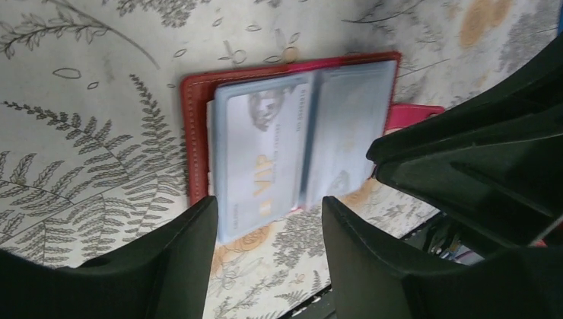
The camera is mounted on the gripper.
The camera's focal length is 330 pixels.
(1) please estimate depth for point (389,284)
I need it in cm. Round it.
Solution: 6cm.
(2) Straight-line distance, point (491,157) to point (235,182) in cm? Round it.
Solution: 13cm.
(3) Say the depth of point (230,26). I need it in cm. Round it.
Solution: 15cm.
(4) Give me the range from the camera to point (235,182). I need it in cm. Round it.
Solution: 17cm.
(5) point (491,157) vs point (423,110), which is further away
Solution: Point (423,110).
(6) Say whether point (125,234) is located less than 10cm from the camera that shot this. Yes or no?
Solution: No.
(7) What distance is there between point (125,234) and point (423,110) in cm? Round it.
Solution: 23cm.
